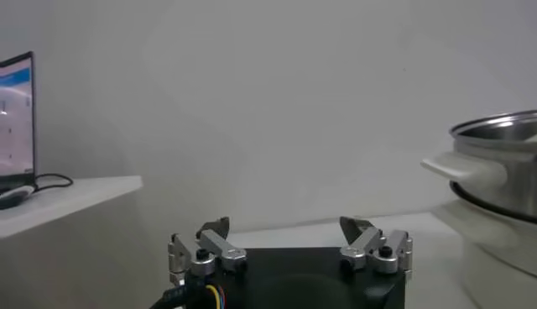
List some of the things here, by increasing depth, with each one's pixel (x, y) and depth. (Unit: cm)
1. white steamer pot: [492, 162]; 26.2 cm
2. computer mouse: [14, 197]; 36.8 cm
3. laptop: [17, 74]; 52.6 cm

